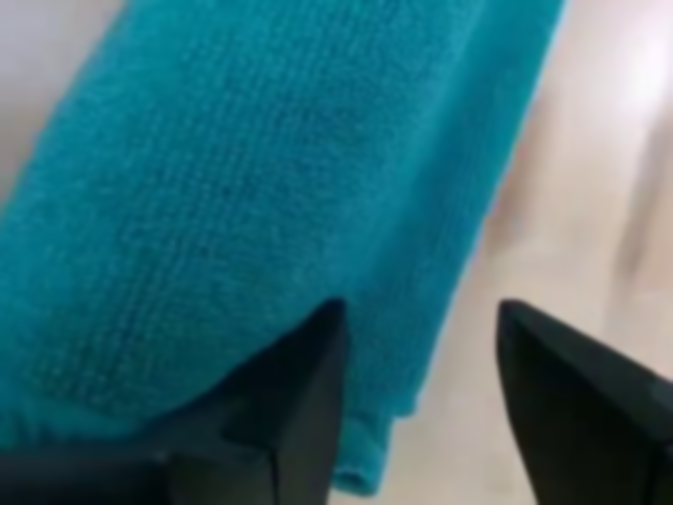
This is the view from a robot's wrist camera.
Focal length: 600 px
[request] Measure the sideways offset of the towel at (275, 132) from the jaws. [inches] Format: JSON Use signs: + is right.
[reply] {"right_in": -1.0}
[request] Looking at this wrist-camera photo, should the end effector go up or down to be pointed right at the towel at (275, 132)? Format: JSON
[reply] {"result": "up"}
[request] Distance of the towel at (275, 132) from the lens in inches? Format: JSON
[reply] {"result_in": 3.6}
